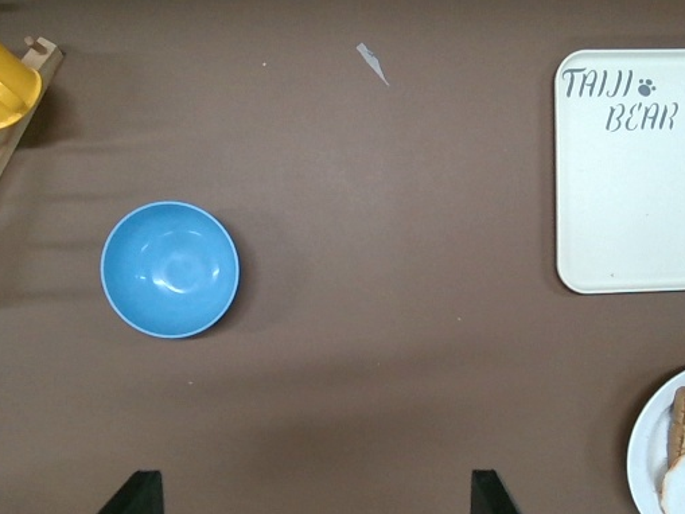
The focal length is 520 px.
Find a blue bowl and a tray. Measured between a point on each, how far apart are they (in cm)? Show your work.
Blue bowl: at (168, 257), depth ≈ 54.5 cm
Tray: at (668, 131), depth ≈ 57.1 cm
Offset across the image ≈ 55.9 cm
Depth offset = 57.1 - 54.5 = 2.6 cm
Straight-line distance = sqrt(offset across the image^2 + depth offset^2) = sqrt(55.9^2 + 2.6^2) = 56.0 cm
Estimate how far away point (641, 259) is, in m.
0.577
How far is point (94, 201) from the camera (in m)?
0.552
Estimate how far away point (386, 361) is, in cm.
57.2
